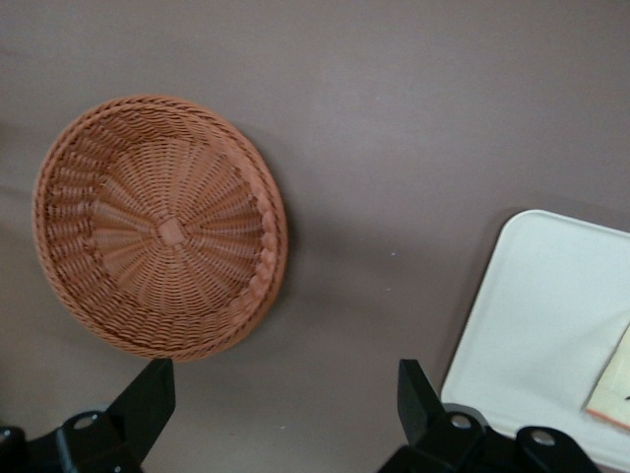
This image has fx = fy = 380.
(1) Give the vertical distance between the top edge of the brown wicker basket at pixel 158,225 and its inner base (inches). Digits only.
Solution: 1.7
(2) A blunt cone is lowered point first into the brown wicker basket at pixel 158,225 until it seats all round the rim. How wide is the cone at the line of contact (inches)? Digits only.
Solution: 10.7
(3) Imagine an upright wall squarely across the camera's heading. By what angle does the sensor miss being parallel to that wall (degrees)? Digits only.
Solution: 77
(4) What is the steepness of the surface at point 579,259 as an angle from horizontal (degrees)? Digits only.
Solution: 1
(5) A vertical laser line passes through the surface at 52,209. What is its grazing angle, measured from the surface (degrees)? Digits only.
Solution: 29
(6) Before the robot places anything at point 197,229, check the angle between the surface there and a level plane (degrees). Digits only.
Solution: 3
